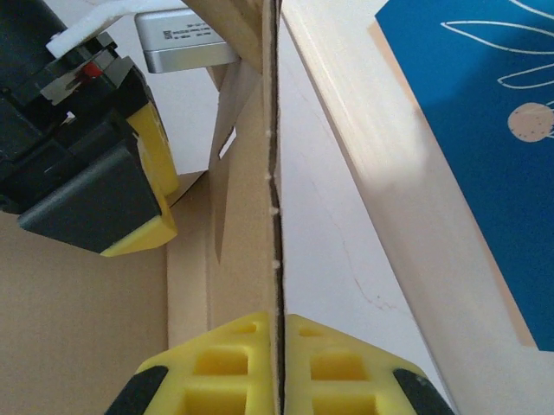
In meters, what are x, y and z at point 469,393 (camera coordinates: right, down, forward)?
(0.261, 0.250, 0.452)

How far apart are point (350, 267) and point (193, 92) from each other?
289mm

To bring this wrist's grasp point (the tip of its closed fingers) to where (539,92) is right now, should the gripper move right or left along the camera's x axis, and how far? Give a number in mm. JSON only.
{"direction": "right", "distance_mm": 231}

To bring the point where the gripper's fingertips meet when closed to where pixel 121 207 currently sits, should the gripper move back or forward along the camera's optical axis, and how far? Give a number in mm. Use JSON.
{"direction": "forward", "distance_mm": 56}

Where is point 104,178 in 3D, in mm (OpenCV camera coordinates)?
(-71, -12, 141)

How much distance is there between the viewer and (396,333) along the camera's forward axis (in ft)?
1.44

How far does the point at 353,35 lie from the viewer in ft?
1.40

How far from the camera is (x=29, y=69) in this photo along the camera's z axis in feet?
0.43

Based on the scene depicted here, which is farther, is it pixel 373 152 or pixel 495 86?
pixel 373 152

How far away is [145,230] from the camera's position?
0.16 meters

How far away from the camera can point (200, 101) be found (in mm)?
402

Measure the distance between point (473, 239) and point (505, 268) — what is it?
0.137ft

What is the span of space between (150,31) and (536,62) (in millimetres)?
321

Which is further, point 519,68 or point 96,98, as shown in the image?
point 519,68

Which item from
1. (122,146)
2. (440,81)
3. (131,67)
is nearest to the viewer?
(122,146)

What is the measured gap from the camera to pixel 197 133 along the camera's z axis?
0.39 meters

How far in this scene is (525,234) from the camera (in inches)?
13.35

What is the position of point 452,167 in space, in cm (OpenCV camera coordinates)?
(19.8, -4.5, 37.8)

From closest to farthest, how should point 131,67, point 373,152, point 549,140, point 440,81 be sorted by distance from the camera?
1. point 131,67
2. point 549,140
3. point 440,81
4. point 373,152

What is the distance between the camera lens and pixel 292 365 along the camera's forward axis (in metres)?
0.07

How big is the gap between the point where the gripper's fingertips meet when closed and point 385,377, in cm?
3.9

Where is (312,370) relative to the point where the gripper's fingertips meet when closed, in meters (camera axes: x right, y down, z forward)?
(0.006, 0.000, -0.025)

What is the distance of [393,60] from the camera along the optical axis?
1.296 feet

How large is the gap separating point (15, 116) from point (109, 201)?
4.6 centimetres

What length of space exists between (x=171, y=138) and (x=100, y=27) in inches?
9.46

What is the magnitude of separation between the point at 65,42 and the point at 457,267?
0.43 metres

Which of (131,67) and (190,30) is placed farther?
(131,67)
